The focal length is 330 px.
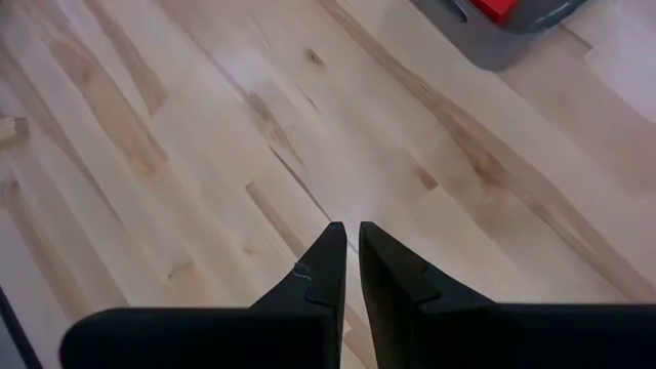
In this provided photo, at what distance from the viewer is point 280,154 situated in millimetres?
302

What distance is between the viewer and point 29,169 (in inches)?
15.39

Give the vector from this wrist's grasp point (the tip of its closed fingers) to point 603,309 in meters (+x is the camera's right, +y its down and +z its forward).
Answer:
(0.020, -0.005, -0.073)

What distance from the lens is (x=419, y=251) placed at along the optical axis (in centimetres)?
26.5

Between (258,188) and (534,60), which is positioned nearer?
(534,60)

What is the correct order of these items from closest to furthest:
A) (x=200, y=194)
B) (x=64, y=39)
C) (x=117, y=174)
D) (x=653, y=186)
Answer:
1. (x=653, y=186)
2. (x=200, y=194)
3. (x=117, y=174)
4. (x=64, y=39)

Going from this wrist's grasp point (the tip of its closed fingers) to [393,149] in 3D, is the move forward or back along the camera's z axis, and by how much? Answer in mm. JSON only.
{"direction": "forward", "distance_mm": 165}

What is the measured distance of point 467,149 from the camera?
258 millimetres

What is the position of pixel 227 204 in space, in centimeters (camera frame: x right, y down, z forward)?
(-9.4, 2.0, 31.5)

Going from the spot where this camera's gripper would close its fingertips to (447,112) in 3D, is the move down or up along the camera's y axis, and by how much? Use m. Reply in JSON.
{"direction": "up", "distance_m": 0.075}

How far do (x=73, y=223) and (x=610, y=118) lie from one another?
0.510 m

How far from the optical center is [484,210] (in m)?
0.253

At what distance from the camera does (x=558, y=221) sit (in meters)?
0.239

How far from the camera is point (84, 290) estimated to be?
0.358 meters

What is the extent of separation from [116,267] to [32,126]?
0.208 metres

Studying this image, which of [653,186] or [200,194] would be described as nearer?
[653,186]

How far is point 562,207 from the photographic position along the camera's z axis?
9.40 inches

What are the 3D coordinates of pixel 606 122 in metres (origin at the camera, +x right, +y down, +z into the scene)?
(0.198, -0.043, 0.234)

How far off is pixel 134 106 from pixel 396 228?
0.975 ft

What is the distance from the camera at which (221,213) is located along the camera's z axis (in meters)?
0.316

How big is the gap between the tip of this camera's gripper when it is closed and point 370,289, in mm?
23

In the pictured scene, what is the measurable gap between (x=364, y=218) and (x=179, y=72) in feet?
0.780

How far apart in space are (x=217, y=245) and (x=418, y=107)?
0.220 metres

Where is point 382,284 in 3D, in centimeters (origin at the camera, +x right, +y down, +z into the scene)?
(1.3, 2.3, 7.7)

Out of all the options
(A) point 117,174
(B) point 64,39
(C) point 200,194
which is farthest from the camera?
(B) point 64,39

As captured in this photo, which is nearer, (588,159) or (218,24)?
(588,159)

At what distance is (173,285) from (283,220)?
134 millimetres
